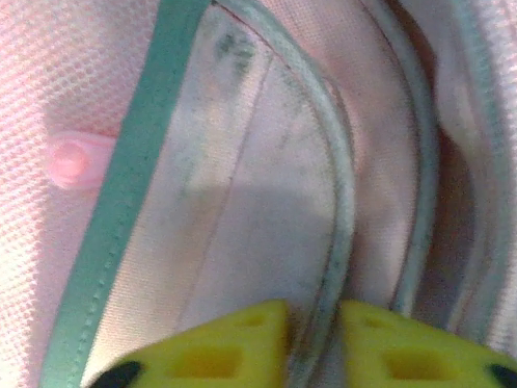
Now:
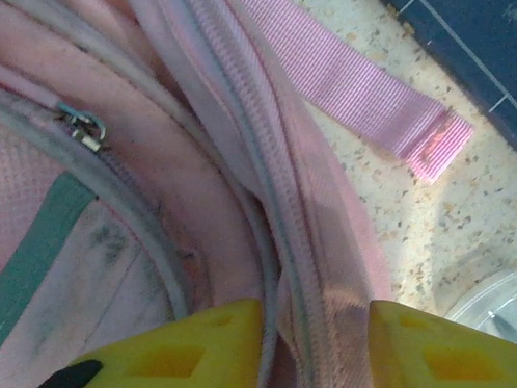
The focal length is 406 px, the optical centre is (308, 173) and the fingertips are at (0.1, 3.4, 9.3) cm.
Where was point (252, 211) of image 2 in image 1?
[385, 13]
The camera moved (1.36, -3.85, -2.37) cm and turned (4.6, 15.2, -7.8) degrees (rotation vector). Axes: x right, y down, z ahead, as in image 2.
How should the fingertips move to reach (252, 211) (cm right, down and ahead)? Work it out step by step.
Match in image 1: (385, 13)
Lens distortion: small
With the camera's turn undone = (385, 13) rotated by (-4.6, -15.2, 7.8) degrees = (294, 57)
Disparity in y = 57 - 211 = -154 px
Pixels from centre = 57 - 173 = -116 px
Depth = (focal length * move down - pixels from centre * move ahead) / disparity = (406 * (-3.85) - (-116) * (-2.37)) / (-154) = (-1563.1 - 274.92) / (-154) = -1838.02 / (-154) = 11.9 cm
Right of the camera = (x - centre x) * depth / focal length = (252 - 308) * 11.9 / 406 = -1.6 cm
Down from the camera = (y - centre y) * depth / focal length = (211 - 173) * 11.9 / 406 = 1.1 cm
From the fingertips = (right, down, depth) - fingertips = (-1.6, 1.1, 11.9) - (0.1, 3.4, 9.3) = (-1.7, -2.3, 2.6) cm
Between the fingers? no
